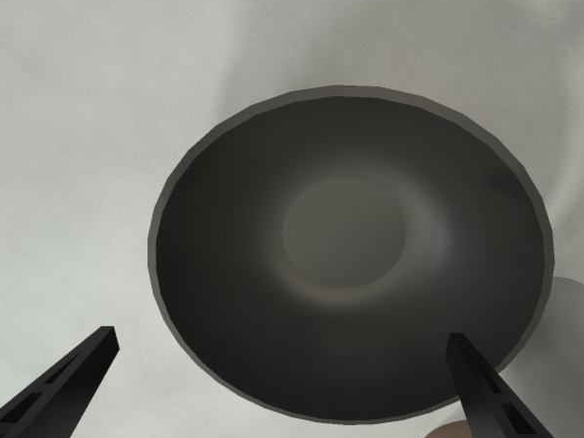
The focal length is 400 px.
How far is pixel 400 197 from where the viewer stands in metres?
0.170

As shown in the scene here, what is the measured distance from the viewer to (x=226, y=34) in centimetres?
15.6

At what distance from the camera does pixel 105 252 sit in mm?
208

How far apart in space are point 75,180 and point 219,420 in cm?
17.0

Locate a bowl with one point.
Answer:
[348, 252]

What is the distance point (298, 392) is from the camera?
0.181m

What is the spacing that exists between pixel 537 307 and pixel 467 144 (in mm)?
63

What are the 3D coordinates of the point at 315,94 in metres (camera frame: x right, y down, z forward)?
(0.007, -0.035, 0.114)

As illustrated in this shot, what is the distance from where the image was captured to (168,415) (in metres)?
0.259

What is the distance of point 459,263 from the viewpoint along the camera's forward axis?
0.169 meters

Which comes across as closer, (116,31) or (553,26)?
(553,26)

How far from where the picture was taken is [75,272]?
216 mm

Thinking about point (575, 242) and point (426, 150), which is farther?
point (575, 242)

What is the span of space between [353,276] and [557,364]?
89mm

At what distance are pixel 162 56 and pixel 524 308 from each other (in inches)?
6.63

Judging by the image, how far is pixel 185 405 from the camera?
0.829 feet

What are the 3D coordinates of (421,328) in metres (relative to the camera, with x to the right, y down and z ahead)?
(0.061, 0.051, 0.182)
